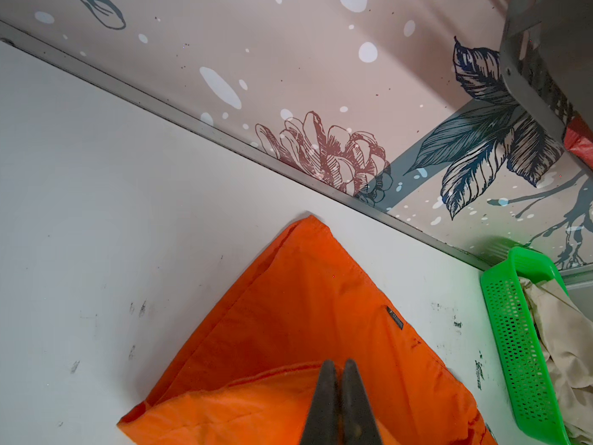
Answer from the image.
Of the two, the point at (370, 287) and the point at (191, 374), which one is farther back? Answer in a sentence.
Measured from the camera, the farther of the point at (370, 287) and the point at (191, 374) is the point at (370, 287).

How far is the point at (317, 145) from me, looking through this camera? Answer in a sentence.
The depth of the point at (317, 145) is 45.6 cm.

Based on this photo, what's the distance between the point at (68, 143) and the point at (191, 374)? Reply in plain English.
Straight-line distance, the point at (68, 143) to the point at (191, 374): 25.8 cm.

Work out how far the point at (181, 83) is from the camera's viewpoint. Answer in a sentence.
Looking through the camera, the point at (181, 83) is about 39.6 cm away.

